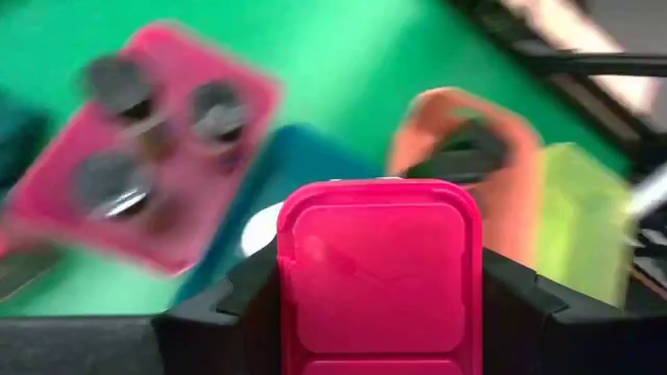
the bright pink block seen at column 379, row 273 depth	7.4 cm.
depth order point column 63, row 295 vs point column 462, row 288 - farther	Point column 63, row 295.
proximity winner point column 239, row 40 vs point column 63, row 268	Point column 63, row 268.
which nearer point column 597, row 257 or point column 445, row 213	Point column 445, row 213.
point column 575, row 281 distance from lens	40.8 cm.
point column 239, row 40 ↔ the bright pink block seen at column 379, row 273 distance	36.5 cm.
